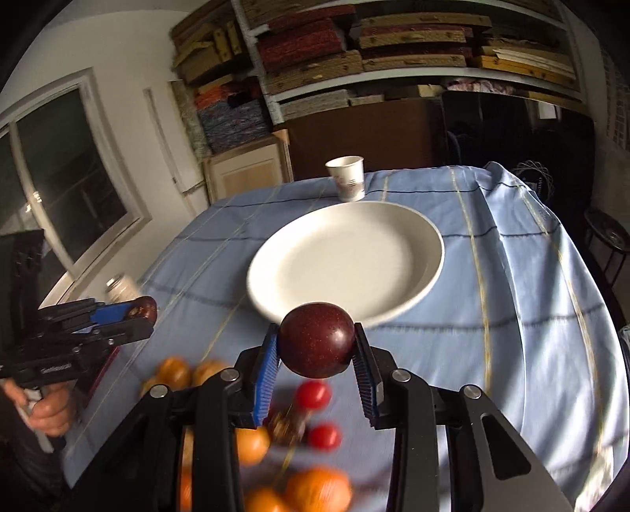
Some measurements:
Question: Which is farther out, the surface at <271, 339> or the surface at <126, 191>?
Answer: The surface at <126, 191> sits farther back.

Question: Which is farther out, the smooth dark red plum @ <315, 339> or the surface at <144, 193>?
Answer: The surface at <144, 193> sits farther back.

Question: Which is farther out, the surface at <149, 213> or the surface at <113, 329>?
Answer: The surface at <149, 213> sits farther back.

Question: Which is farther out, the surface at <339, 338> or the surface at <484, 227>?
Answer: The surface at <484, 227> sits farther back.

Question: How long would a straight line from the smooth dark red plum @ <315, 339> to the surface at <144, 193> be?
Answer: Best guess: 1560 mm.

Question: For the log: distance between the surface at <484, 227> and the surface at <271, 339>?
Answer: My estimate is 360 mm.

